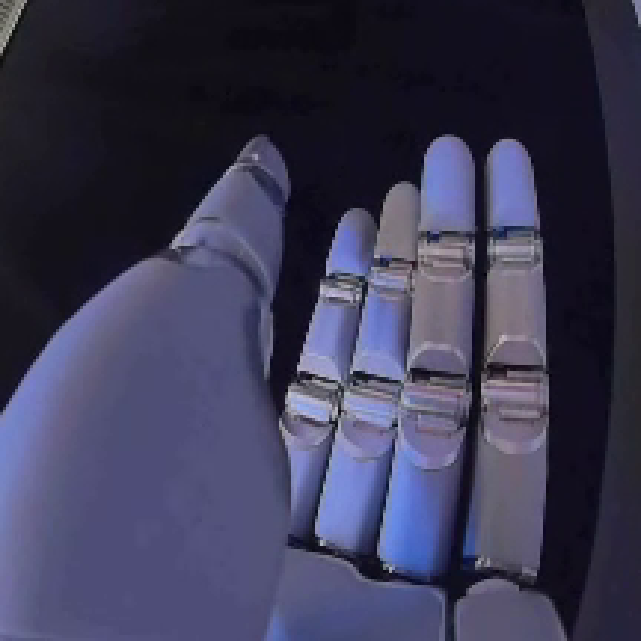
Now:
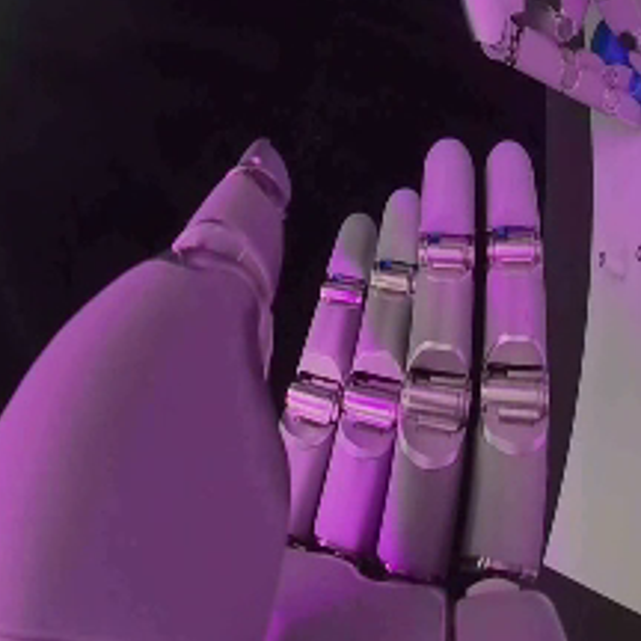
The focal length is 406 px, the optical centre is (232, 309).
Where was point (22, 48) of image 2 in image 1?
[42, 109]
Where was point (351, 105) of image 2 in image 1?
[384, 107]
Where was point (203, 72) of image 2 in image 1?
[227, 101]
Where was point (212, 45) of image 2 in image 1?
[232, 72]
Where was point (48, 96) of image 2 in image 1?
[74, 152]
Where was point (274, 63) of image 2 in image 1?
[299, 78]
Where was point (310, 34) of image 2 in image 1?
[331, 40]
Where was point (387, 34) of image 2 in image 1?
[410, 25]
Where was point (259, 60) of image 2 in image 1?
[283, 78]
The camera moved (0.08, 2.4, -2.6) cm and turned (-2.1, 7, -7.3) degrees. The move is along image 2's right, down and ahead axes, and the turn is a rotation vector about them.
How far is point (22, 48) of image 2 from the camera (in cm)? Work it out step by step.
In image 1: (42, 109)
Lens distortion: too large to triangulate
Depth by eye ≈ 89.1 cm
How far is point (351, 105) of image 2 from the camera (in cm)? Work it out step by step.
In image 1: (384, 107)
Lens distortion: too large to triangulate
Depth by eye ≈ 63.9 cm
